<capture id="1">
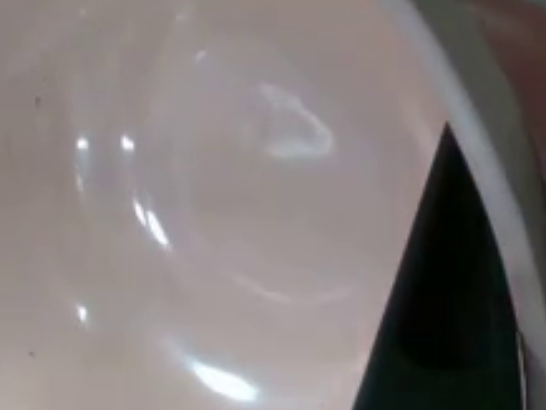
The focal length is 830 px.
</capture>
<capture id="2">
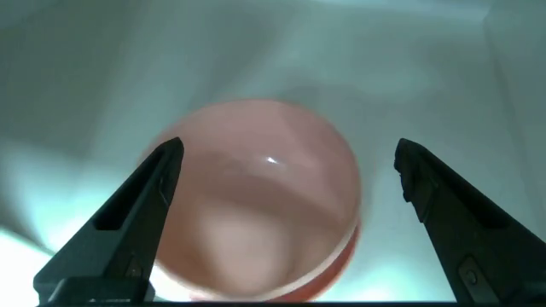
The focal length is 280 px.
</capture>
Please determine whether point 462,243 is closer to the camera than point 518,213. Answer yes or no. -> Yes
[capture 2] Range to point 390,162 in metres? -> 0.247 meters
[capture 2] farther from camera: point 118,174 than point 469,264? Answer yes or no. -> Yes
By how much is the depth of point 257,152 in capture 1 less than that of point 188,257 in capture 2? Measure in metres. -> 0.038 meters
